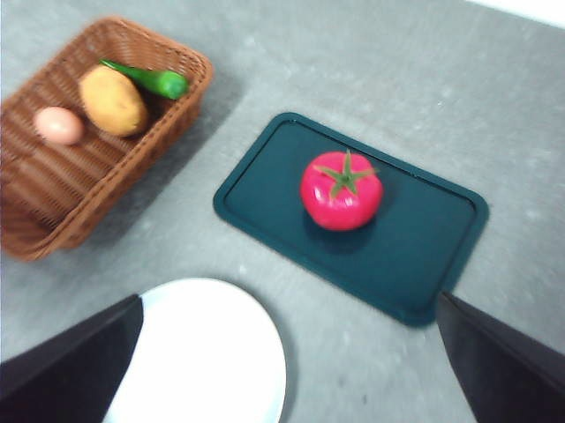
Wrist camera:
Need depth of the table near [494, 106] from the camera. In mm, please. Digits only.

476

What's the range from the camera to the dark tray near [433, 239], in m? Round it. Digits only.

0.41

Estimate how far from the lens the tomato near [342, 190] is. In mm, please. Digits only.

369

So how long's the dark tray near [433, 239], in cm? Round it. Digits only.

27

